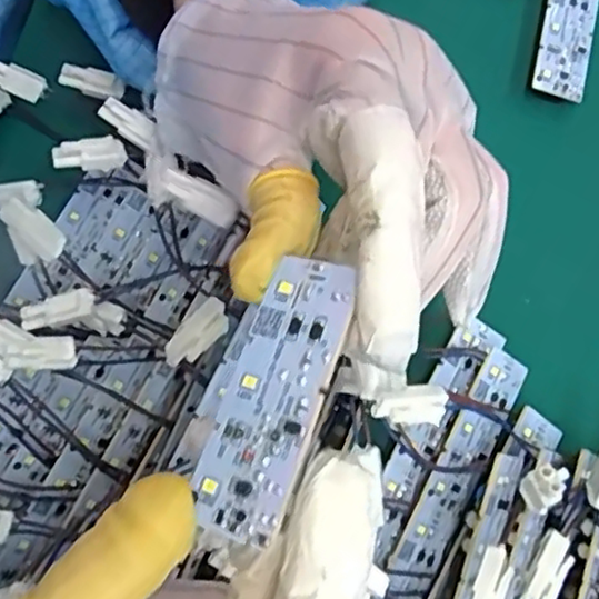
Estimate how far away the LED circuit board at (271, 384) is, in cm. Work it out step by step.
Edges: (314, 259), (223, 540)
True size ≈ 6.7 cm
Size in the image = √((314 - 223)² + (540 - 259)²) = 295 px
Focal length ≈ 720 px
Depth = focal length × true size / size in the image = 720 × 6.7 / 295 = 16.4 cm
